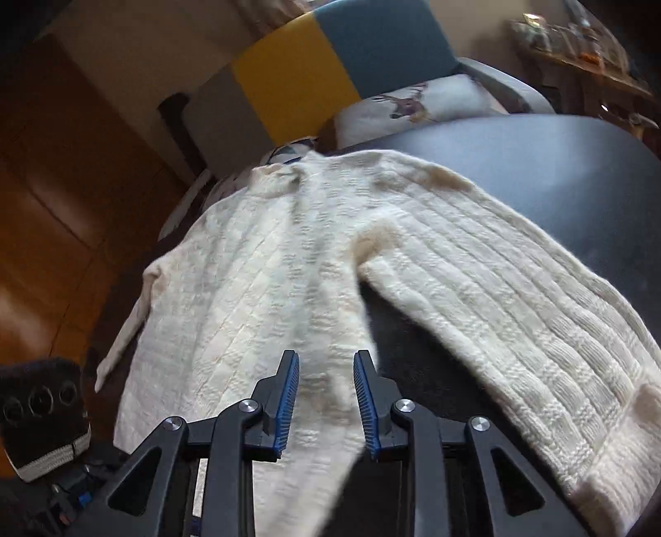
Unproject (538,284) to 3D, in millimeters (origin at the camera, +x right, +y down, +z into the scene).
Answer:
(154, -2, 136)

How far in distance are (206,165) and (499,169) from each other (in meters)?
1.207

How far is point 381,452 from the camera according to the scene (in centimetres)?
6.6

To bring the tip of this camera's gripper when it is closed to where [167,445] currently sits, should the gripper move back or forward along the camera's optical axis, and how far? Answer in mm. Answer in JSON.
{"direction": "back", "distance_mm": 73}

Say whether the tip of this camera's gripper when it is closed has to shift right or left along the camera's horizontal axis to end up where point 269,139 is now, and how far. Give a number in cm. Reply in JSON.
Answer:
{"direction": "left", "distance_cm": 22.0}

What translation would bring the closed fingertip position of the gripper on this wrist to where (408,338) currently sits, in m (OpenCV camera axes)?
(0.057, -0.001, 0.039)

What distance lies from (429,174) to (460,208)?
0.050 metres

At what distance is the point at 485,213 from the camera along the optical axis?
19.4cm

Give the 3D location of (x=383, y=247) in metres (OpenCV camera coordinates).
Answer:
(0.049, -0.033, 0.208)

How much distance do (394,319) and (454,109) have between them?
61.6 centimetres

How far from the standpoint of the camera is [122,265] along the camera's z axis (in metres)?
1.061

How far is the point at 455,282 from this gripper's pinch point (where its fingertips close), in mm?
112

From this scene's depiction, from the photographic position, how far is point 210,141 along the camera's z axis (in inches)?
36.23

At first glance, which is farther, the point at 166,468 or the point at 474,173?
the point at 474,173

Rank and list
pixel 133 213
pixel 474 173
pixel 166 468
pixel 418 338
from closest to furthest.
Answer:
pixel 166 468
pixel 418 338
pixel 474 173
pixel 133 213

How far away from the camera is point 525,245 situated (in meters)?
0.157

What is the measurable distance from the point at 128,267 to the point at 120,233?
20.7 cm

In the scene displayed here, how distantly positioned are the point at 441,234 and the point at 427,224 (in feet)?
0.059

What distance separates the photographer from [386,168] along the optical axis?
266 millimetres

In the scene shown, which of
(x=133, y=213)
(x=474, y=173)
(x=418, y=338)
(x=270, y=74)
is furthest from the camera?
(x=133, y=213)

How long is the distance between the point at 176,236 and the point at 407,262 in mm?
719

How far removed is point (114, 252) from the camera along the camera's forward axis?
1.020m

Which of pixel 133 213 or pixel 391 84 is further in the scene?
pixel 133 213

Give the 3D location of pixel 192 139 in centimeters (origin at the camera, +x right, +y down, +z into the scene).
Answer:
(-63.4, -70.7, 93.8)

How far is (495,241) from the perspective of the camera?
17.5 cm

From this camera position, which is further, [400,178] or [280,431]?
[400,178]

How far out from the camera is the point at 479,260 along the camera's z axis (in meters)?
0.172
